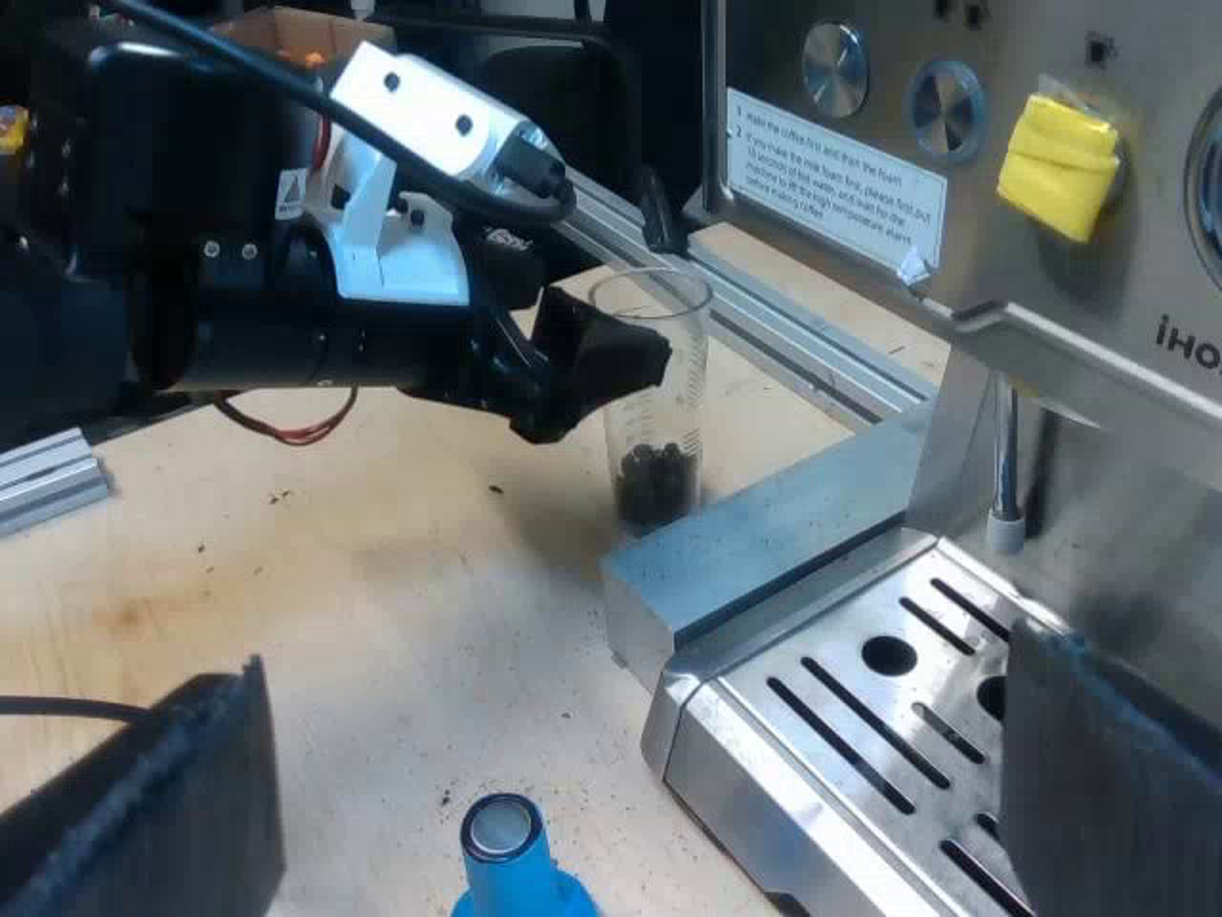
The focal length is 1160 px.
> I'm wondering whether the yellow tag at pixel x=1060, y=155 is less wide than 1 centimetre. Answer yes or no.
no
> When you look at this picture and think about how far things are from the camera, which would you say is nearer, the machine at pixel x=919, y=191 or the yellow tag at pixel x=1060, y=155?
the yellow tag
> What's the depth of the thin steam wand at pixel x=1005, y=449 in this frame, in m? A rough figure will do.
0.39 metres
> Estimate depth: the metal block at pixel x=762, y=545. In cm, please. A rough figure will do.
46 centimetres
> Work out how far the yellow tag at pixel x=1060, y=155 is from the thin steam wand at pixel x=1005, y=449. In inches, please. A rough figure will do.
8 inches
